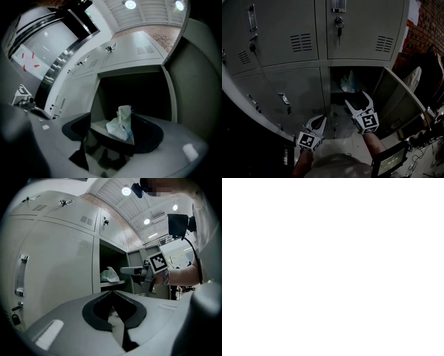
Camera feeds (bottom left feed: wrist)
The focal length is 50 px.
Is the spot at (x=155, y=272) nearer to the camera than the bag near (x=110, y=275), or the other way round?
the spot at (x=155, y=272)
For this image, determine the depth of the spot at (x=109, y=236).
303 millimetres
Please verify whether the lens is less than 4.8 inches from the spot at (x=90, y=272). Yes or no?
no
